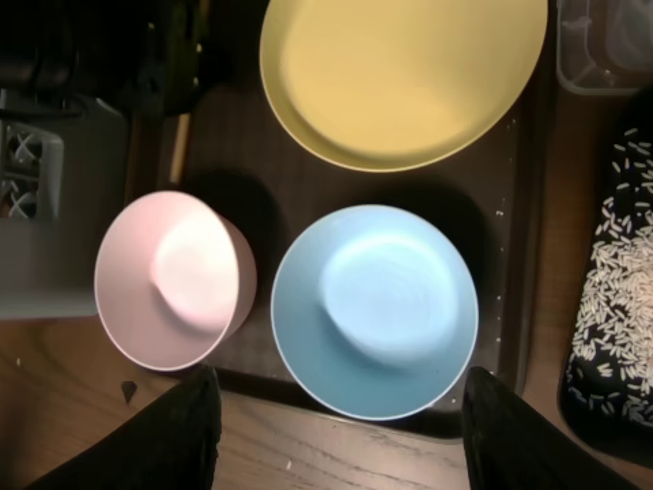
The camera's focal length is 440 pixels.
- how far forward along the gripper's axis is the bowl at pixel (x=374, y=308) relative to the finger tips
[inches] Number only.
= 6.9
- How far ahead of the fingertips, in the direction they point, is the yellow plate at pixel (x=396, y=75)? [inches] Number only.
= 9.7
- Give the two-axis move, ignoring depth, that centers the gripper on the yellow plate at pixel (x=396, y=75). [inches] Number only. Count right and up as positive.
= (+1.5, +2.0)
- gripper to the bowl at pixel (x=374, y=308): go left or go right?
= right
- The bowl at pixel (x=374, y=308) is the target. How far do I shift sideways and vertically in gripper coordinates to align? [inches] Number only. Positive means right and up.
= (+1.0, -3.5)
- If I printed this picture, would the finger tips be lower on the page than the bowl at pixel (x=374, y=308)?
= yes
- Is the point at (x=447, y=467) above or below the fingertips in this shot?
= below
